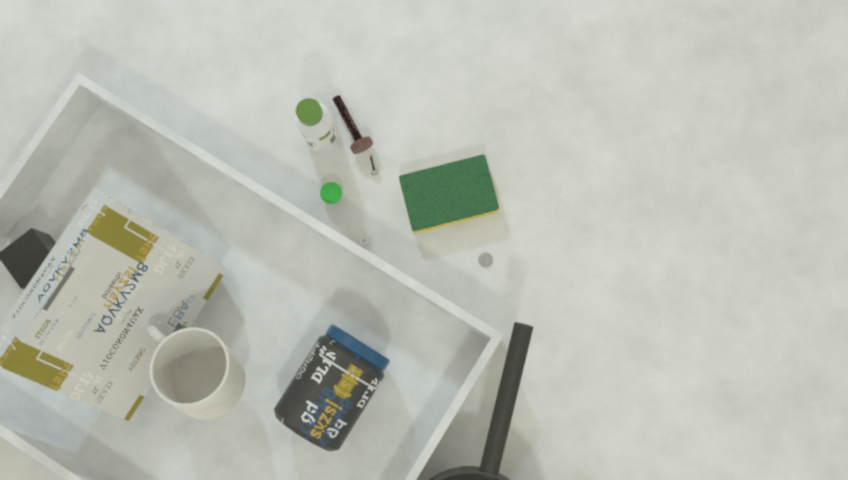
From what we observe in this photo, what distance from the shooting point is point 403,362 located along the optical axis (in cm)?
114.7

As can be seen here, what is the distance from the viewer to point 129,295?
1.062 meters

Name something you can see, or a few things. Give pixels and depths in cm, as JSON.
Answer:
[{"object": "mug", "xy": [196, 372], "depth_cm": 110.1}, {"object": "jar", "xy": [331, 389], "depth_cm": 105.7}]

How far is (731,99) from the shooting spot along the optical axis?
1.185 m

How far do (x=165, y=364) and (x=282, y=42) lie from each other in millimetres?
436

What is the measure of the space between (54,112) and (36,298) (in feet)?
0.805

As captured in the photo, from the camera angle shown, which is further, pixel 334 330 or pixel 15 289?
pixel 15 289

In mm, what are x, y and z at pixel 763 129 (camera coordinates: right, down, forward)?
(422, -138, 1178)

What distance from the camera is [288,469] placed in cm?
113.2

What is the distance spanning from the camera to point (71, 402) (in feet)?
3.787

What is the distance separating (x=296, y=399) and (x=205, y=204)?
28.7 centimetres

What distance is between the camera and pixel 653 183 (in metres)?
1.172

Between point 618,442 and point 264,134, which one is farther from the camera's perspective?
point 264,134

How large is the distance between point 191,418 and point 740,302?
0.679 metres

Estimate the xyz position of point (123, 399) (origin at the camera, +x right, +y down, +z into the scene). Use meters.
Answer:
(-0.347, 0.184, 1.094)

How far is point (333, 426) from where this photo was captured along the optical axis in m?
1.060

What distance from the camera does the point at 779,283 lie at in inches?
45.18
